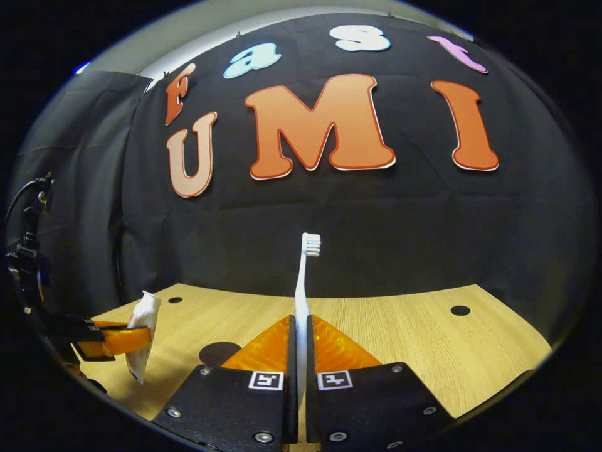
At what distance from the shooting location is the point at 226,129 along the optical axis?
483 mm

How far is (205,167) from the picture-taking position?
1.733 ft

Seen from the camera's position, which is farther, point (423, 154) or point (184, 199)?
point (184, 199)

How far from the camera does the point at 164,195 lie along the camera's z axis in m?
0.606

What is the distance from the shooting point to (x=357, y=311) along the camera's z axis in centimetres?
40.5

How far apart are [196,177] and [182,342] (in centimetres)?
51.4

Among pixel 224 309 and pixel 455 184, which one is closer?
pixel 455 184

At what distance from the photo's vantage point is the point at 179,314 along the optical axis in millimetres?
400

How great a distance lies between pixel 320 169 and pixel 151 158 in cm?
66.6

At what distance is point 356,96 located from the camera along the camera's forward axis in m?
0.375

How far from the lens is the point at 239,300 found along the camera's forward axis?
0.511 metres

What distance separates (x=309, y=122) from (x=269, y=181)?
19.5cm

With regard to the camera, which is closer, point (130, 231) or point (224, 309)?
point (224, 309)

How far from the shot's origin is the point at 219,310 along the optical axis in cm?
44.4

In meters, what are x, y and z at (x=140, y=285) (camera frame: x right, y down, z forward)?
(-0.641, 0.267, 0.574)

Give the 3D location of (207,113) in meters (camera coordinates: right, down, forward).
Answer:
(-0.293, -0.408, 0.488)

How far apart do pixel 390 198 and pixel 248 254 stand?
1.348 feet

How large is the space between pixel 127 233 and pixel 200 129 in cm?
53.4

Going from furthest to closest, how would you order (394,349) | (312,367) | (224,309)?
(224,309) → (394,349) → (312,367)

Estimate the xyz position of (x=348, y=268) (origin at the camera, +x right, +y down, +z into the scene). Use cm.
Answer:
(11.9, 11.9, 48.0)

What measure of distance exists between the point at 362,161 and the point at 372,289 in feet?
1.181

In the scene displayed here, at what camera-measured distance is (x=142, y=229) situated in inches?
23.90

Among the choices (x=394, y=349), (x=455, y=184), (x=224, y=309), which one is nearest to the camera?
(x=394, y=349)
